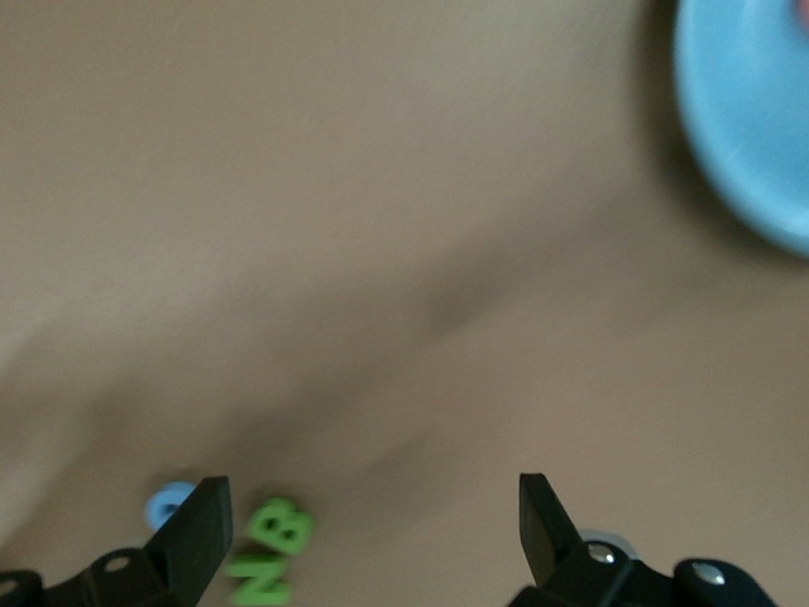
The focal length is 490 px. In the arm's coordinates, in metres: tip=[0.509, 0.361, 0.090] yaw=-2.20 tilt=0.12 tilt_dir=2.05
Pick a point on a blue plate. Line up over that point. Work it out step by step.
Blue plate: pixel (740, 49)
Spot straight below the gripper: (394, 379)
Offset right in the picture ≈ 0.152 m
Offset up in the picture ≈ 0.154 m
Picture right, in the arm's axes = (cos(yaw), sin(yaw)) = (cos(-2.20), sin(-2.20)) = (-0.589, -0.808)
Picture up, in the arm's axes = (-sin(yaw), cos(yaw)) = (0.808, -0.589)
Move = offset right × picture right + offset up × picture up = 0.152 × (-0.589, -0.808) + 0.154 × (0.808, -0.589) = (0.035, -0.214) m
New position = tip + move = (0.509, 0.361) + (0.035, -0.214) = (0.544, 0.147) m
Length of the move = √(0.035² + (-0.214)²) = 0.217 m
Lined up to begin with (within 0.02 m)? 0.217 ≥ 0.02, so no
